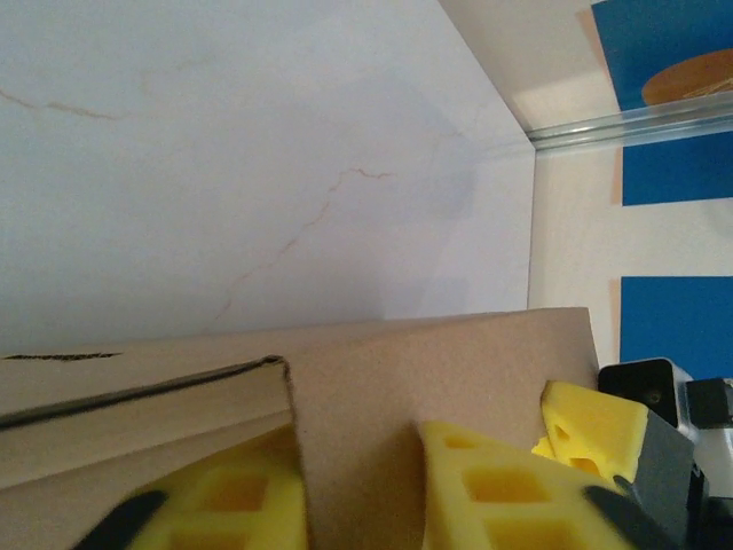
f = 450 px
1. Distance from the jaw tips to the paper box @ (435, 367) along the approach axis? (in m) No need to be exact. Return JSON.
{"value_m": 0.02}
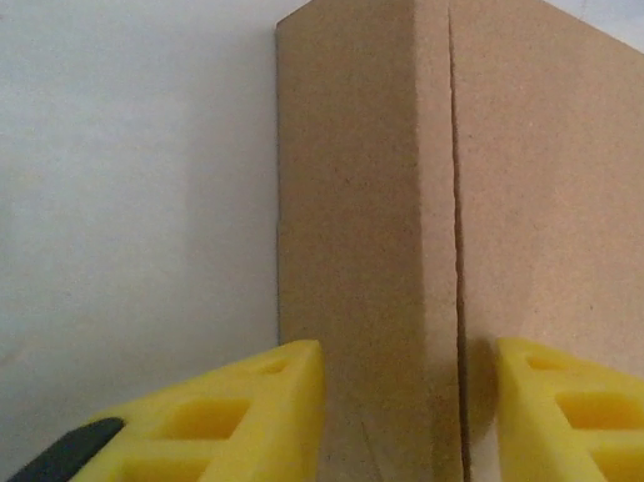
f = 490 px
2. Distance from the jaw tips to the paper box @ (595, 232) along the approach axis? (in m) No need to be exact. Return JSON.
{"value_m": 0.04}
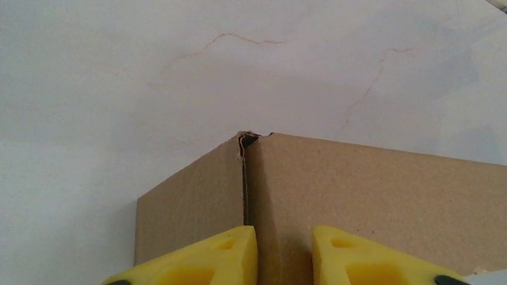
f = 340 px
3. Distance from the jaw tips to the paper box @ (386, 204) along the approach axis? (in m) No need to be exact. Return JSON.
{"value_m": 0.03}
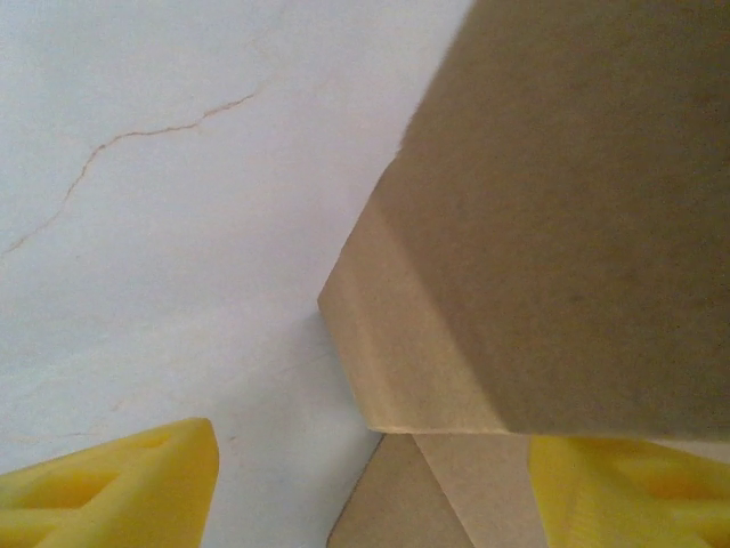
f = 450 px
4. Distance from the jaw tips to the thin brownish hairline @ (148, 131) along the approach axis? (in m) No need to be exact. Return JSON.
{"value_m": 0.13}
